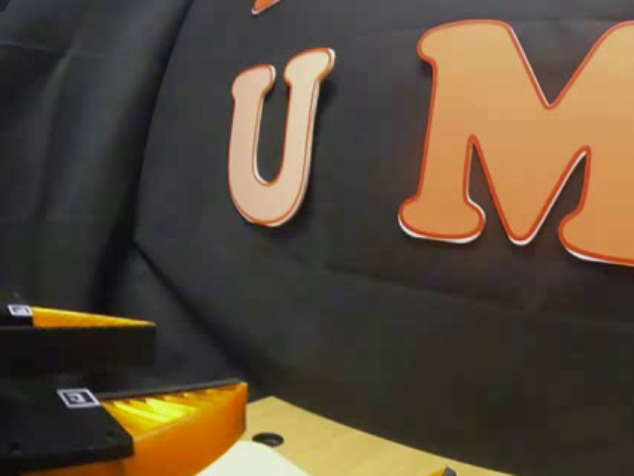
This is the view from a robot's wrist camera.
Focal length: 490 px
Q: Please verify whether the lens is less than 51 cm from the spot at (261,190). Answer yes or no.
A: no
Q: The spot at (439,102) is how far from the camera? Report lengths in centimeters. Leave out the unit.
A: 56.2
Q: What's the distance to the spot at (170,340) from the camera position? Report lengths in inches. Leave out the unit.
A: 40.3
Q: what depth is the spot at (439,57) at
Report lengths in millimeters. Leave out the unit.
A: 569
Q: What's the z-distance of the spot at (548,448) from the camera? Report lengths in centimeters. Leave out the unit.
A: 51.4
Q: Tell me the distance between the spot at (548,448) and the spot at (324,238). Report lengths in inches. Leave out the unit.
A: 17.8
